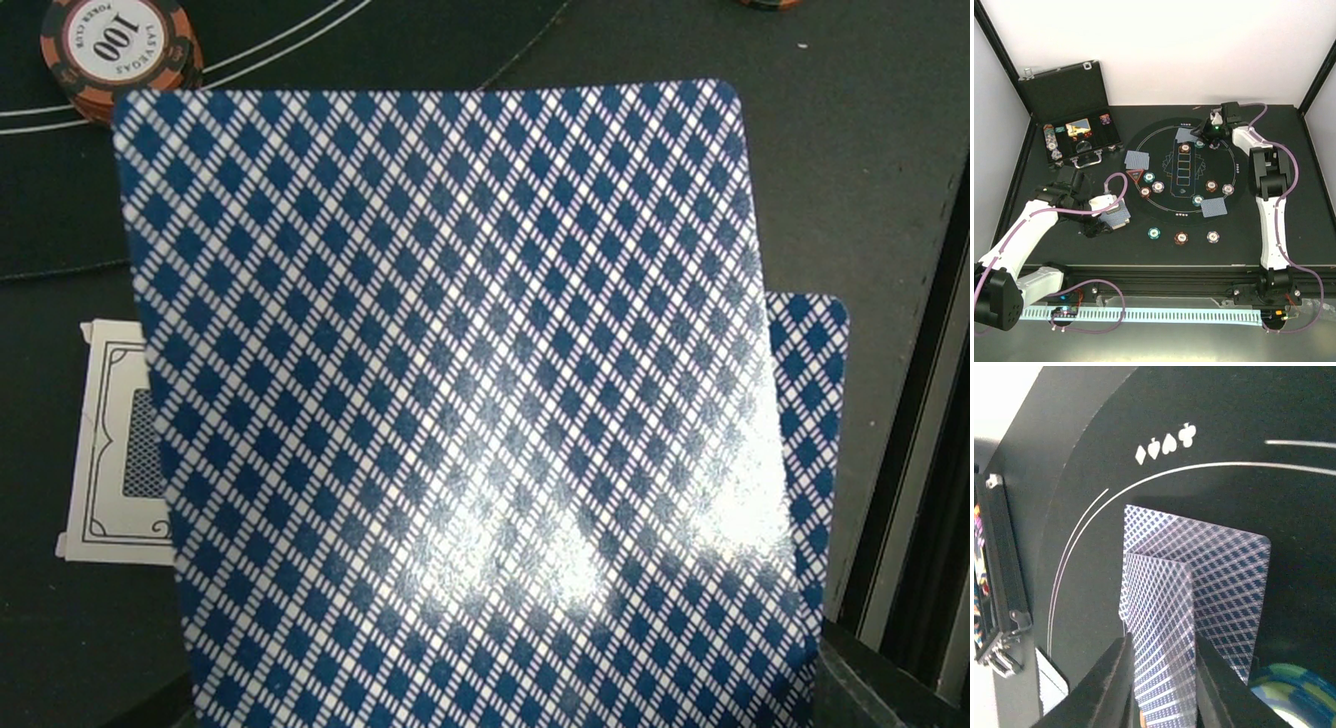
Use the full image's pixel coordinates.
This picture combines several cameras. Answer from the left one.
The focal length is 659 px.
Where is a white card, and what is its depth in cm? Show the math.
Location: (119, 444)
Edge pixels: (113, 564), (125, 321)
Apparent size = sqrt((125 - 113)^2 + (564 - 321)^2) = 243 px
Real size ≈ 6.5 cm
Depth = focal length * real size / apparent size = 659 * 6.5 / 243 = 17.6 cm
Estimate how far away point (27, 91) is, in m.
0.20
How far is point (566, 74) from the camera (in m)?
0.21
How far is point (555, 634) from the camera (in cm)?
7.0
